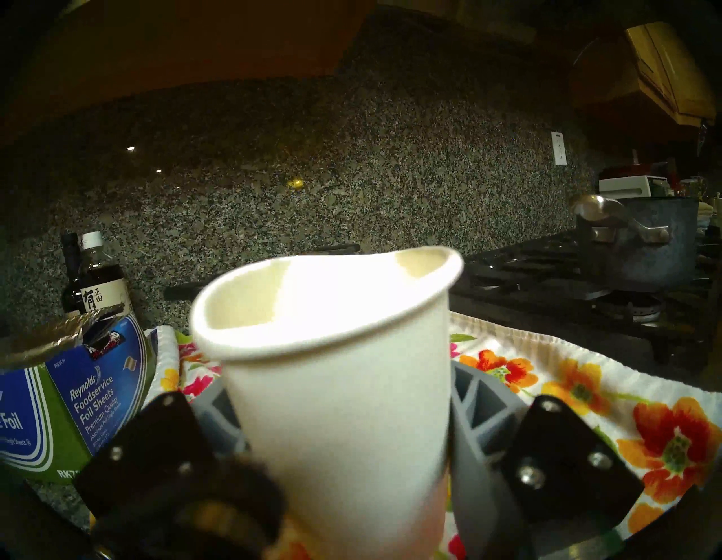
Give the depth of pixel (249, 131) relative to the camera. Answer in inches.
18.8

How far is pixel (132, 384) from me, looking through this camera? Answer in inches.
8.4

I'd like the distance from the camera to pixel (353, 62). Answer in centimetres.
53.1

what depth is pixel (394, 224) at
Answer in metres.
0.614

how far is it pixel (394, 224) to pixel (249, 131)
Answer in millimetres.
350

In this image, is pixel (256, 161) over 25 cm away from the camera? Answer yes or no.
yes

